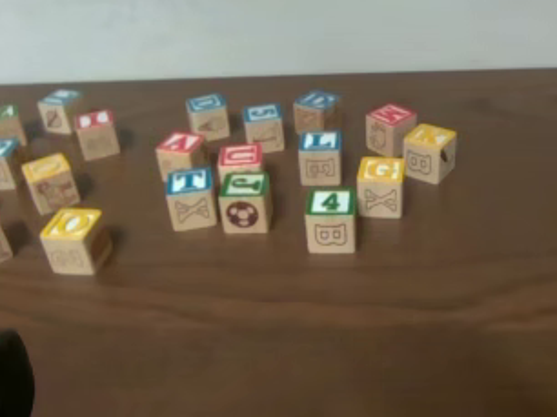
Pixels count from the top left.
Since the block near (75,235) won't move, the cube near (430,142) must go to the left in the image to meet it.
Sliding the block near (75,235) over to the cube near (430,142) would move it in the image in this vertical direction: up.
